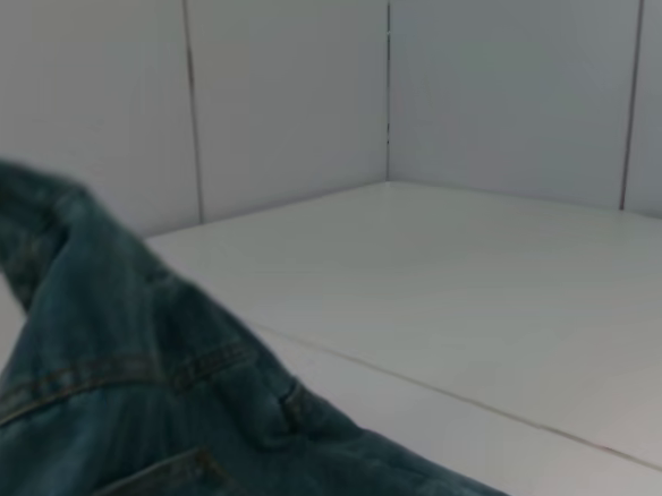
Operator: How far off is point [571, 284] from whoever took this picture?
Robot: 65 centimetres
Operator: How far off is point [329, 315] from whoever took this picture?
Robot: 58 centimetres
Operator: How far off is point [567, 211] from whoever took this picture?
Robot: 94 centimetres
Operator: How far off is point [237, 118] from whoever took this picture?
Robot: 91 centimetres
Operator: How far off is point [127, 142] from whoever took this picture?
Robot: 80 centimetres
